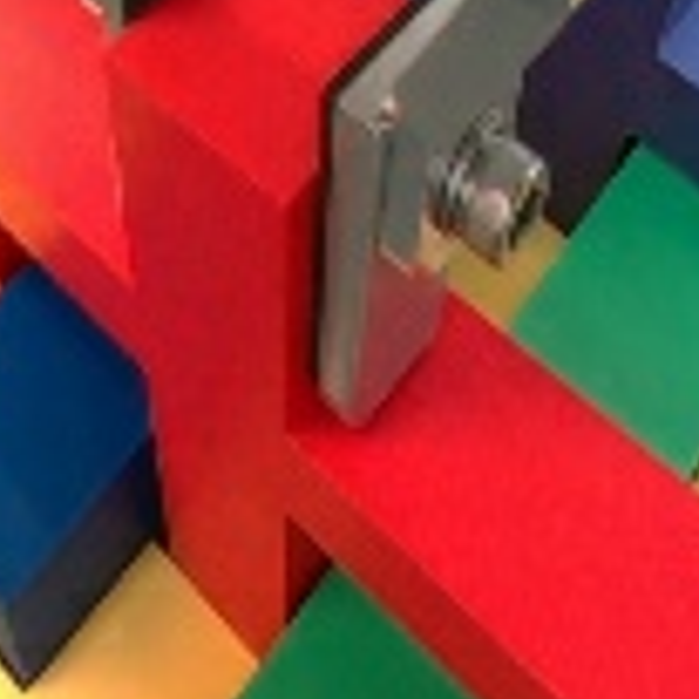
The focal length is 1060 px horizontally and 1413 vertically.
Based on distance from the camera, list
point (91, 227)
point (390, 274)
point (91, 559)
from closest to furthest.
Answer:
point (390, 274)
point (91, 227)
point (91, 559)

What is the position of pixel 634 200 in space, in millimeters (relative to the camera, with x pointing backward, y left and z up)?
(-214, -54, 21)

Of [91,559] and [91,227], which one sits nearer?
[91,227]

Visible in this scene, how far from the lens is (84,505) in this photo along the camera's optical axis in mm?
173

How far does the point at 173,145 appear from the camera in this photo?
12.6cm

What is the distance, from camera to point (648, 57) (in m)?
0.212

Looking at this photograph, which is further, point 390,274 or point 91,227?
point 91,227

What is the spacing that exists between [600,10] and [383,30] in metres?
0.104

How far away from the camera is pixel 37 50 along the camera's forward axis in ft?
0.574

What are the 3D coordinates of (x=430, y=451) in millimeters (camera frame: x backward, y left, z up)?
(-142, -10, -10)

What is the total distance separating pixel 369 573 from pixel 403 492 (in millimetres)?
11

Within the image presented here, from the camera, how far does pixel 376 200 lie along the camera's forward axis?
11.4 centimetres

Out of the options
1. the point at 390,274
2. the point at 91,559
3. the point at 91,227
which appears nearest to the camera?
the point at 390,274

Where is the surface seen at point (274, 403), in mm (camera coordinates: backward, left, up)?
(-139, 10, -5)

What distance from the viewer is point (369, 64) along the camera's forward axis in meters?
0.119

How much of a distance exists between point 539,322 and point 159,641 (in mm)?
83

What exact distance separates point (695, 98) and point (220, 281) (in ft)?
0.373

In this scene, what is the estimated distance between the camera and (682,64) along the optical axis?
0.688 ft

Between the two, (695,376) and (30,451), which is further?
(695,376)

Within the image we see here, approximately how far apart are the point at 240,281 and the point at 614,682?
0.057 metres

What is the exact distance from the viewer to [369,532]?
13.9 cm

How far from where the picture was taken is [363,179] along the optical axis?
11.4 cm
